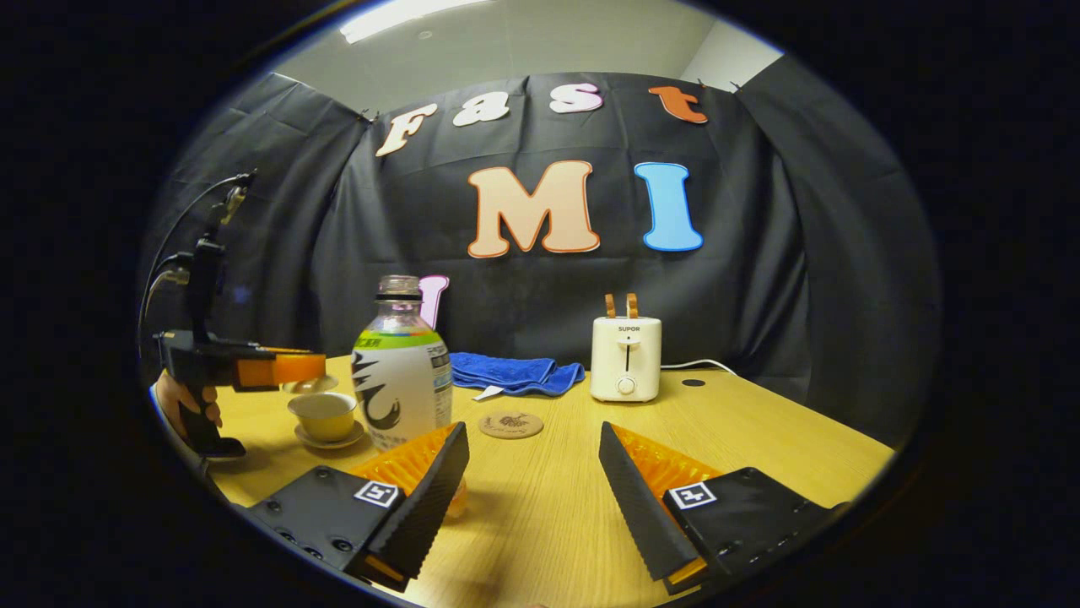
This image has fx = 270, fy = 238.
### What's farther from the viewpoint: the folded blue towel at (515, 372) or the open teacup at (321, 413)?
the folded blue towel

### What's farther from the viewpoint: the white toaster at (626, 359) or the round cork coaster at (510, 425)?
the white toaster

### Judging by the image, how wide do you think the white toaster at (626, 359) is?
around 12.4 centimeters

